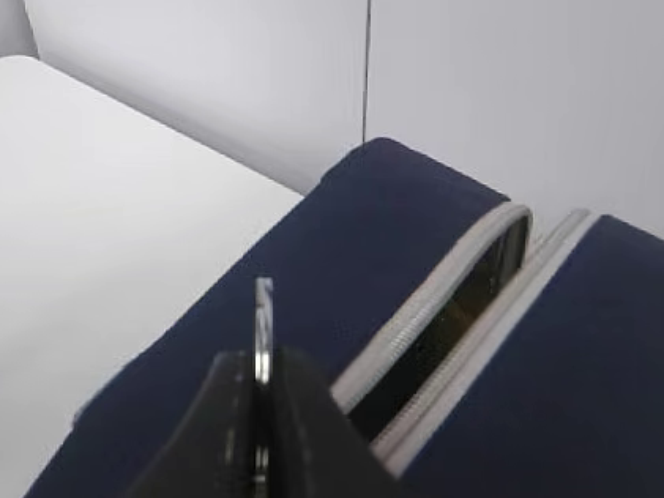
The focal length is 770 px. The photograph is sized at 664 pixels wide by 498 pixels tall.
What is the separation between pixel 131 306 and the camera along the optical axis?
1.697 feet

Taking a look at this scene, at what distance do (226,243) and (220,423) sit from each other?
47.2 centimetres

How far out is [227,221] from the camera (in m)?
0.578

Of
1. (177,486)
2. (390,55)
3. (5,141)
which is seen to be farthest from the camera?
(5,141)

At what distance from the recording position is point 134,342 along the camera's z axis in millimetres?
494

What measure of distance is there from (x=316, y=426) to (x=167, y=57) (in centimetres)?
62.0

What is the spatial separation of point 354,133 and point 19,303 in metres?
0.269

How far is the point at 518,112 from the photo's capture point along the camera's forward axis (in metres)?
0.480

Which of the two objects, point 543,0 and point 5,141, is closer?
point 543,0

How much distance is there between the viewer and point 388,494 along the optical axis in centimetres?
8.0

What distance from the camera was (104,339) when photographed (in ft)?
1.629

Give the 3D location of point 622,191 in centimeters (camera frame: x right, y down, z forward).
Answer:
(16.7, -3.4, 46.7)

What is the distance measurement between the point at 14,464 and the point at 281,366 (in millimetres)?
379

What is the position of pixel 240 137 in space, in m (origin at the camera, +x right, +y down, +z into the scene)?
(-0.079, -0.097, 0.667)

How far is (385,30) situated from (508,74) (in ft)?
0.287

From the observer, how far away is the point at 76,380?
47.1cm

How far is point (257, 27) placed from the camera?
578 mm

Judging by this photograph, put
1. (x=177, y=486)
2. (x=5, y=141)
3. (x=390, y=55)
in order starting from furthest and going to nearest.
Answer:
(x=5, y=141), (x=390, y=55), (x=177, y=486)

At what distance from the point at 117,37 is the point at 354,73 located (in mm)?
272

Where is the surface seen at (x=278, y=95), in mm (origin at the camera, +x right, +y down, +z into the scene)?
(-42, -121, 605)

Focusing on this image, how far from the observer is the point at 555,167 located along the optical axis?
48.6 cm

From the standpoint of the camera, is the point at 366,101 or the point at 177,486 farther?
the point at 366,101

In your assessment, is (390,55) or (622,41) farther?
(390,55)
